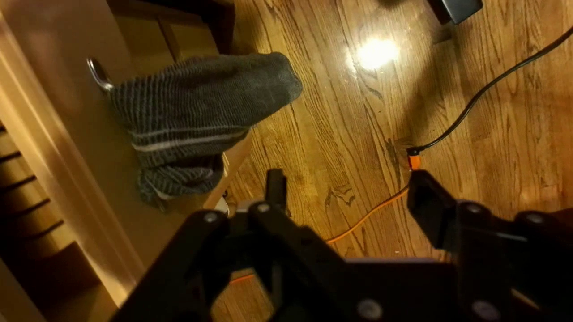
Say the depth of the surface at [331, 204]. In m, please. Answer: Around 1.127 m
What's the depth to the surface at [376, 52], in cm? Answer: Around 96.4 cm
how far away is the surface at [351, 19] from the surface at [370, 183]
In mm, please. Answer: Around 509 mm
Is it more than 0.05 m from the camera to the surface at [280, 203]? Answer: Yes
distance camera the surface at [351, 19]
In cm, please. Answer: Around 94.3 cm
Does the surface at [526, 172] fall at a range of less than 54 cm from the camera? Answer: No
